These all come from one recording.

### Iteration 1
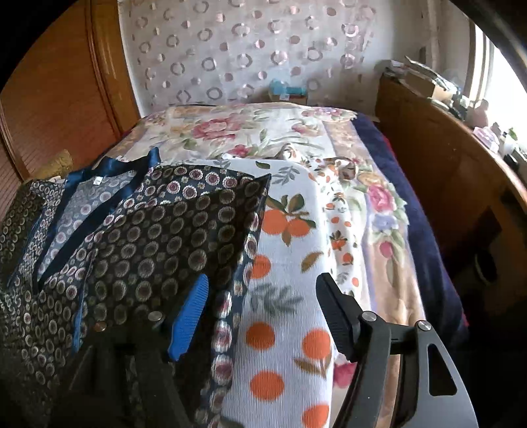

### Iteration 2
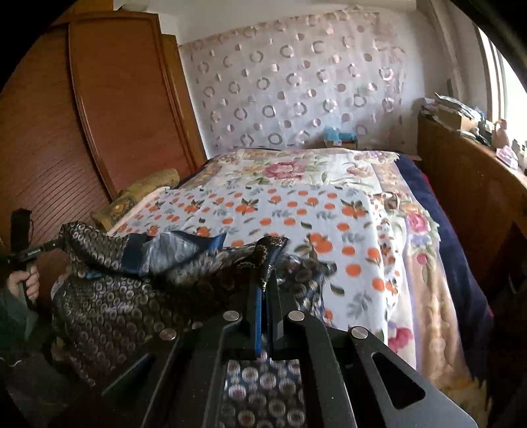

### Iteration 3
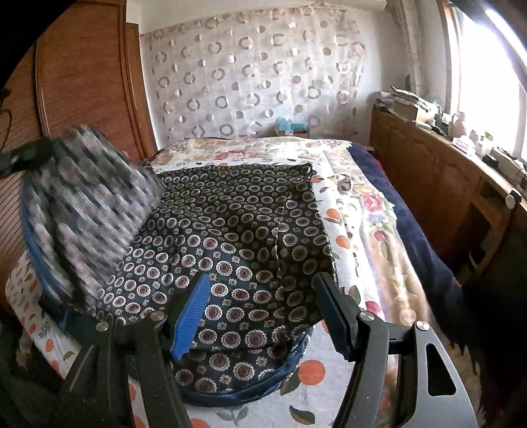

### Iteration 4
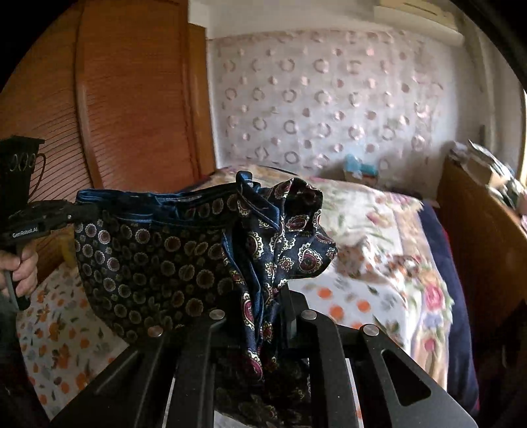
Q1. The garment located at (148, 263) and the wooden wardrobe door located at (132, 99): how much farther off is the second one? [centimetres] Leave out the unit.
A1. 51.1

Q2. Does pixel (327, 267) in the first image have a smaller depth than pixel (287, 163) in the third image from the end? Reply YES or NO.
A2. YES

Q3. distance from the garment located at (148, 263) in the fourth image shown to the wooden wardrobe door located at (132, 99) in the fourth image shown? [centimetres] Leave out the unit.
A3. 94.7

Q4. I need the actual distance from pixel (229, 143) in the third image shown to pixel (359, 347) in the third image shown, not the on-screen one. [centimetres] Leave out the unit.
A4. 148.2

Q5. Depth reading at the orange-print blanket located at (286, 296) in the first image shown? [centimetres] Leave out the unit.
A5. 13.6

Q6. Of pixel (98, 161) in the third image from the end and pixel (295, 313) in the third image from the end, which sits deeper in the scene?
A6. pixel (98, 161) in the third image from the end

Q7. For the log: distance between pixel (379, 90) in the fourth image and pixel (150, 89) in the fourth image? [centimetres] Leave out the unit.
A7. 165.7

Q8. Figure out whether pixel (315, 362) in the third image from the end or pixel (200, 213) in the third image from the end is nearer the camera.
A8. pixel (315, 362) in the third image from the end

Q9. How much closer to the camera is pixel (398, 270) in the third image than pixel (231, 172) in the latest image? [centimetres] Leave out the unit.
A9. 81.6

